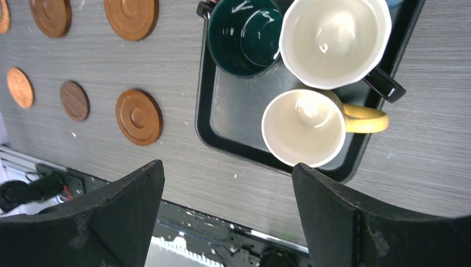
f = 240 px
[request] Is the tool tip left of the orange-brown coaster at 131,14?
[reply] No.
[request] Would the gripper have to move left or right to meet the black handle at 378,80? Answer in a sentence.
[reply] To line up with the black handle at 378,80, the gripper must shift right.
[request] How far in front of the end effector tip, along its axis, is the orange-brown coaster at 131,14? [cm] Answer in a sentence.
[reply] In the gripper's forward direction, the gap from the tips to the orange-brown coaster at 131,14 measures 32.4 cm.
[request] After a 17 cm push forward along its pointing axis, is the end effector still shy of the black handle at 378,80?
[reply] No.
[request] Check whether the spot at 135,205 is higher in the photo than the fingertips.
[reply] No.
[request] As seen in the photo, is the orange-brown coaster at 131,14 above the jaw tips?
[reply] Yes.
